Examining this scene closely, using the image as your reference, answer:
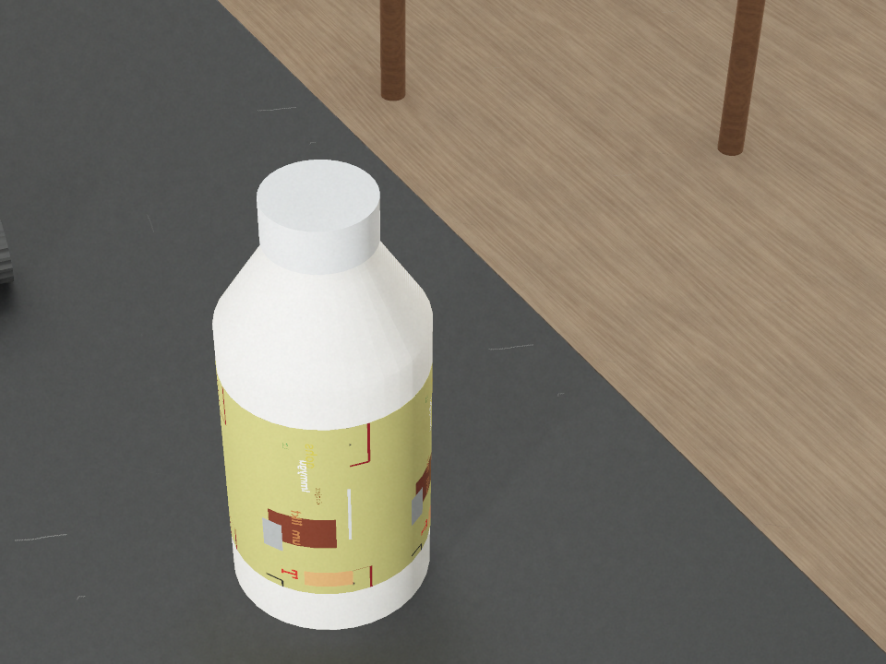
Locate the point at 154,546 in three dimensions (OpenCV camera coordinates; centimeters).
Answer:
(-8.4, 6.2, 52.1)

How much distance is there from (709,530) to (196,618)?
152 millimetres

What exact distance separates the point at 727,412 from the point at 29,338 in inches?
43.35

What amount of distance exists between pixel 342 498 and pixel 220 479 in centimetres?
8.8

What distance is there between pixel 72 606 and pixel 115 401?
0.279 feet

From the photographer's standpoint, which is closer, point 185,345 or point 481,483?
point 481,483

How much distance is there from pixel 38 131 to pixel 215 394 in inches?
6.63

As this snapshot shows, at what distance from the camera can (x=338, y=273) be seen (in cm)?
43.6

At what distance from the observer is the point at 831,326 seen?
5.614ft

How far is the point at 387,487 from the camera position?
469 mm

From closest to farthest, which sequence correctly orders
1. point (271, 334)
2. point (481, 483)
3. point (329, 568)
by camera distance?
1. point (271, 334)
2. point (329, 568)
3. point (481, 483)

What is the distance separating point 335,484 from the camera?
1.512ft

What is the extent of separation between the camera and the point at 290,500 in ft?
1.529

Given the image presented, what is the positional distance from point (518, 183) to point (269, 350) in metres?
1.454

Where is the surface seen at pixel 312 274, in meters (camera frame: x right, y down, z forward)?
(-0.032, -0.014, 0.433)

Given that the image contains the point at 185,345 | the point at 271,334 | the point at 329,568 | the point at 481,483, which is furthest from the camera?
the point at 185,345

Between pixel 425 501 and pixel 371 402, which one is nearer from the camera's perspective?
pixel 371 402

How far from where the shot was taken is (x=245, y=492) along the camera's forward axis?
0.475m

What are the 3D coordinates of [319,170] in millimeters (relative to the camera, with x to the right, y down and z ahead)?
(-31, -40, 444)

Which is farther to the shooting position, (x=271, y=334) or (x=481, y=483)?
(x=481, y=483)

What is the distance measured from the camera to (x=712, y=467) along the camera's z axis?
156.3cm

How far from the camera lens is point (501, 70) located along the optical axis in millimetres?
2049

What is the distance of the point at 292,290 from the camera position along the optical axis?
17.20 inches
